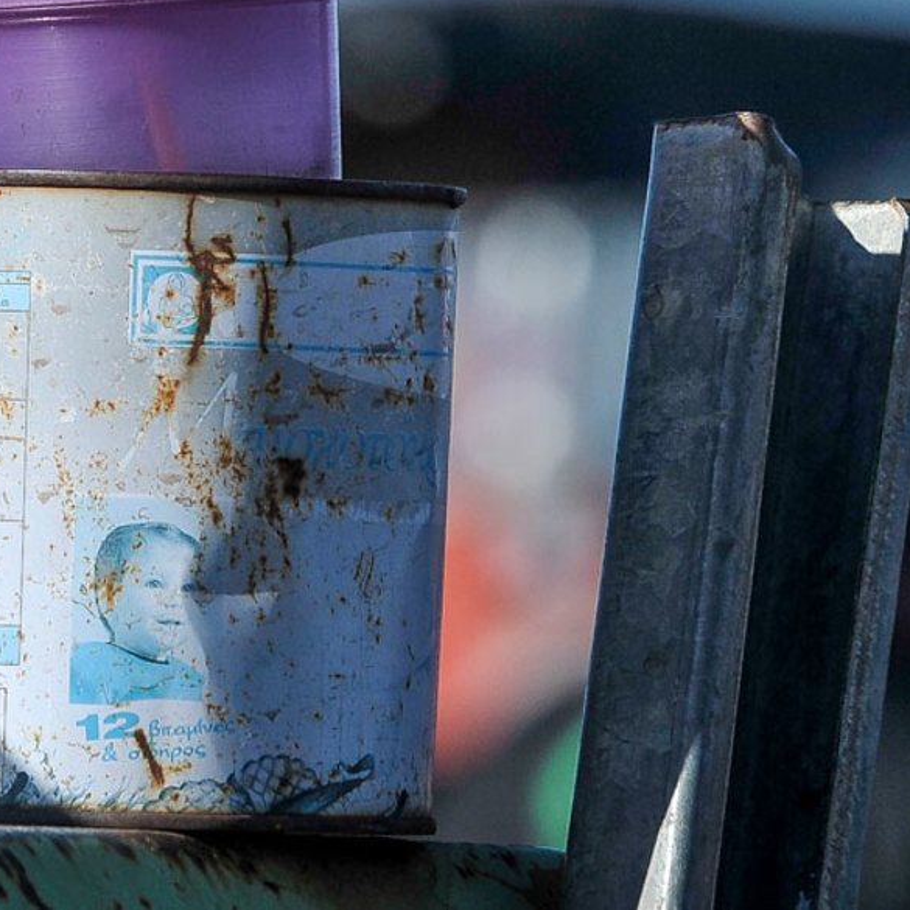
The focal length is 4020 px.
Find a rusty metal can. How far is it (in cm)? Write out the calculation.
Position in the image: (181, 500)
Opposite edges: (170, 825), (192, 181)
Size in pixels = √((192 − 170)² + (825 − 181)²) = 644 px
Physical size ≈ 12.2 cm
Distance from the camera = focal length × physical size / size in pixels = 4020 × 12.2 / 644 = 76.2 cm
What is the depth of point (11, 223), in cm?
76.7
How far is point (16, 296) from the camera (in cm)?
76.6
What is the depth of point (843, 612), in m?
0.74
